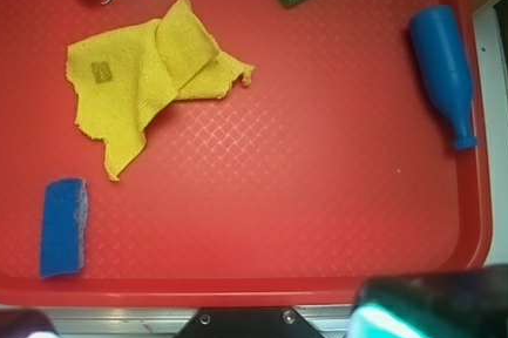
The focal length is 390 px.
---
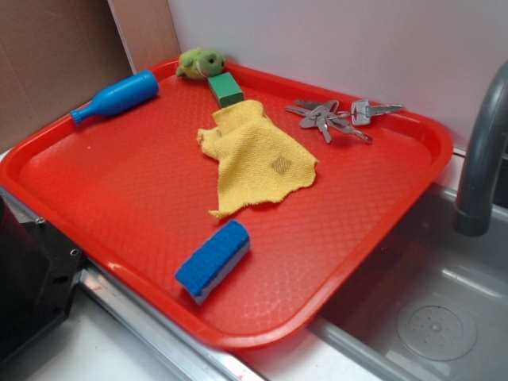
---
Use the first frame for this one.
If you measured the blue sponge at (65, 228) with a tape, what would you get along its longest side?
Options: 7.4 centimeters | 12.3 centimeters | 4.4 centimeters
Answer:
7.4 centimeters
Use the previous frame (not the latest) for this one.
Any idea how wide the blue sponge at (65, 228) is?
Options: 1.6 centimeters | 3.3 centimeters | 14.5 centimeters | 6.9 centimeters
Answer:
3.3 centimeters
